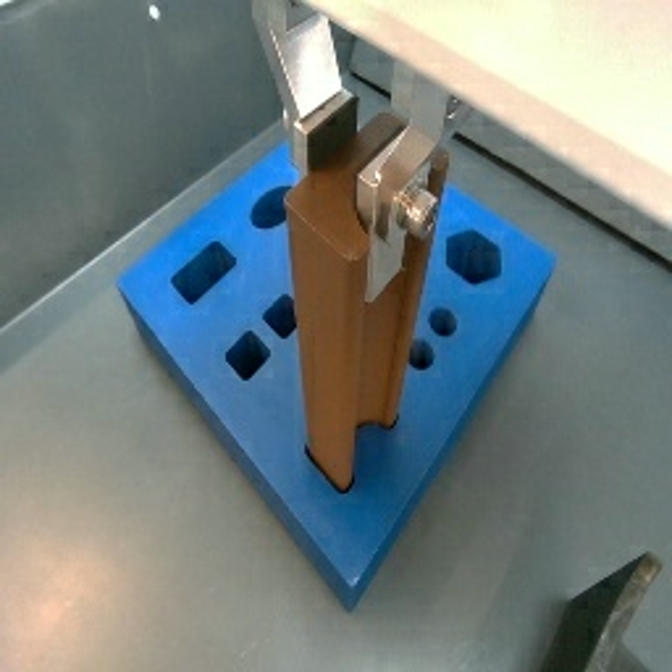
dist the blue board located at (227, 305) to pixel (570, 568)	248 mm
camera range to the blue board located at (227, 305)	277 mm
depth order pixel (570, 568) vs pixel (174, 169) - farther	Pixel (174, 169)
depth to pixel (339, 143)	133 mm
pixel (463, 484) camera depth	269 mm
